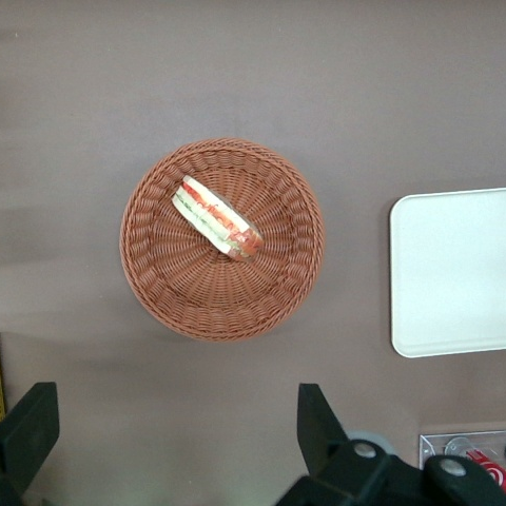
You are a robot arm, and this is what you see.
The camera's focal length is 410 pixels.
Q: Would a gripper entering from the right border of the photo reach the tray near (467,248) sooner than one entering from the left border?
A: yes
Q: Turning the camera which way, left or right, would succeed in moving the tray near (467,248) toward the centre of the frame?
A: right
